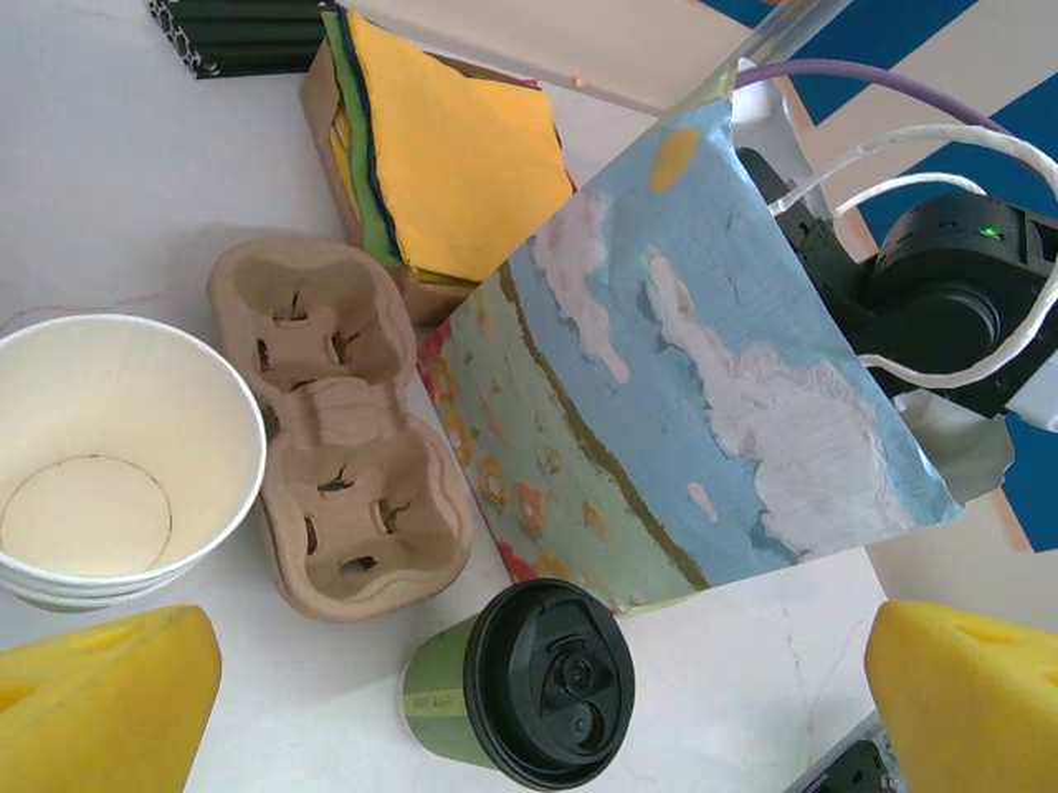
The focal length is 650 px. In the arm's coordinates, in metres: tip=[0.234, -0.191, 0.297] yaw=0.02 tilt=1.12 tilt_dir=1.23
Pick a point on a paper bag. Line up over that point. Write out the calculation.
Paper bag: pixel (695, 380)
Where the gripper would land: (176, 742)
Error right in the picture ≈ 0.138 m
Error up in the picture ≈ 0.133 m
Picture right, in the arm's axes = (cos(yaw), sin(yaw)) = (cos(0.02), sin(0.02)) = (1.000, 0.020)
Picture up, in the arm's axes = (-sin(yaw), cos(yaw)) = (-0.020, 1.000)
Move = error right × picture right + error up × picture up = 0.138 × (1.000, 0.020) + 0.133 × (-0.020, 1.000) = (0.135, 0.136) m
Goal = tip + move = (0.234, -0.191) + (0.135, 0.136) = (0.369, -0.055) m
Length of the move = √(0.135² + 0.136²) = 0.192 m
Already lined up (within 0.02 m)? 0.192 ≥ 0.02, so no
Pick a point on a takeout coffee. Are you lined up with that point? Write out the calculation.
Takeout coffee: pixel (529, 686)
Where the gripper would land: (176, 742)
Error right in the picture ≈ 0.109 m
Error up in the picture ≈ 0.018 m
Picture right, in the arm's axes = (cos(yaw), sin(yaw)) = (cos(0.02), sin(0.02)) = (1.000, 0.020)
Picture up, in the arm's axes = (-sin(yaw), cos(yaw)) = (-0.020, 1.000)
Move = error right × picture right + error up × picture up = 0.109 × (1.000, 0.020) + 0.018 × (-0.020, 1.000) = (0.109, 0.020) m
Goal = tip + move = (0.234, -0.191) + (0.109, 0.020) = (0.343, -0.171) m
Length of the move = √(0.109² + 0.020²) = 0.111 m
Lined up (within 0.02 m)? 0.111 ≥ 0.02, so no
